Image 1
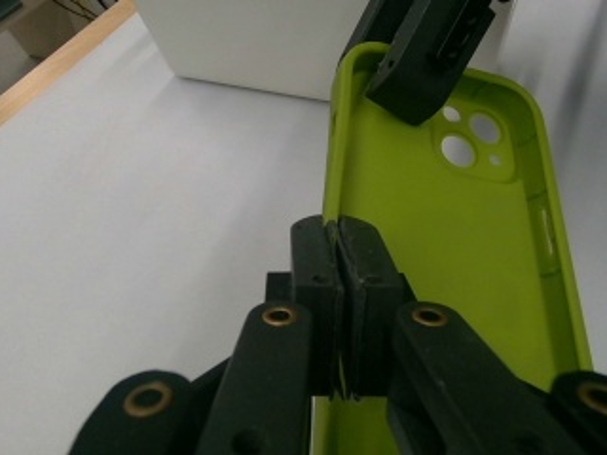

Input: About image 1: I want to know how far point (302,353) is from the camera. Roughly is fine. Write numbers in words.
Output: six centimetres
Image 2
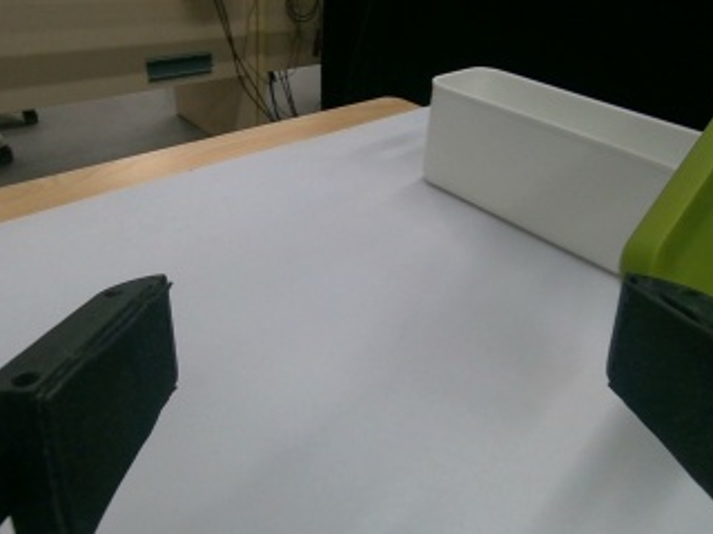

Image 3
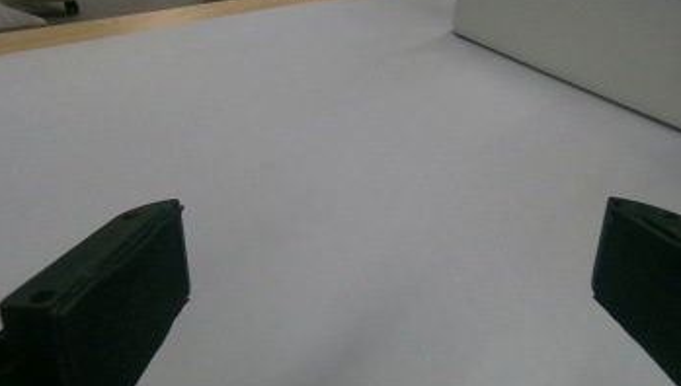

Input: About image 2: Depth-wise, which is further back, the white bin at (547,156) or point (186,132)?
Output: point (186,132)
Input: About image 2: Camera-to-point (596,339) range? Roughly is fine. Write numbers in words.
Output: thirty-two centimetres
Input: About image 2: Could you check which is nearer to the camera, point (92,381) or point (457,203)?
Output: point (92,381)
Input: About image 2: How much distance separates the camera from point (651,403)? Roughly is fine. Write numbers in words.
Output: nine centimetres
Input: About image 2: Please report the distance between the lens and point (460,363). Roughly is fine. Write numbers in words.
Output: twenty-nine centimetres
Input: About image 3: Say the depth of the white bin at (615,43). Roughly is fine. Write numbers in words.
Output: thirty-four centimetres
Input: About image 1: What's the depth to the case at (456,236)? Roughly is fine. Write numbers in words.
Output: twelve centimetres
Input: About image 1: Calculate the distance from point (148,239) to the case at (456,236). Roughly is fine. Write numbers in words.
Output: twenty-one centimetres
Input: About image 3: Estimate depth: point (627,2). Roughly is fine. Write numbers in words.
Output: thirty-two centimetres
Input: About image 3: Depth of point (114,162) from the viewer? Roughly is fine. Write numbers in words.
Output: twenty-three centimetres
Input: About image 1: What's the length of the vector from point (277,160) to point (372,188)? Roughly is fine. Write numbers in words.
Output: eighteen centimetres
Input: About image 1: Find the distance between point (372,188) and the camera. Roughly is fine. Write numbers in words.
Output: twelve centimetres
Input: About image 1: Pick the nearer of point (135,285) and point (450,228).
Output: point (450,228)
